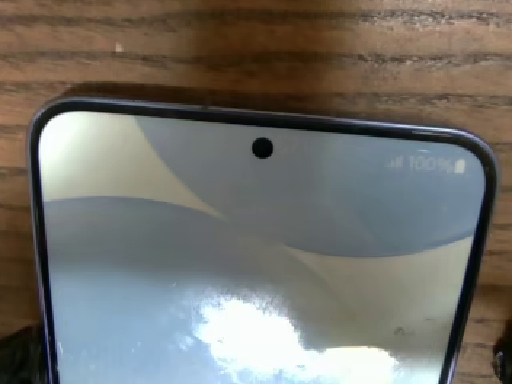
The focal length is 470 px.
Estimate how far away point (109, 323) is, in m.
0.089
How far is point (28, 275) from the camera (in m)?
0.091
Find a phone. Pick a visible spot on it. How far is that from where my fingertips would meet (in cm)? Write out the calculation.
Where the fingertips would meet: pixel (280, 352), depth ≈ 9.5 cm
Phone: pixel (259, 237), depth ≈ 8.4 cm
Forward = object depth − fingertip depth = 8.4 − 9.5 = -1.1 cm
Right of the fingertips ≈ -0.4 cm
Down from the fingertips ≈ -2.4 cm
Distance = √(forward² + right² + down²) = √((-1.1)² + (-0.4)² + (-2.4)²) = 2.7 cm
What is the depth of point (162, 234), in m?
0.084
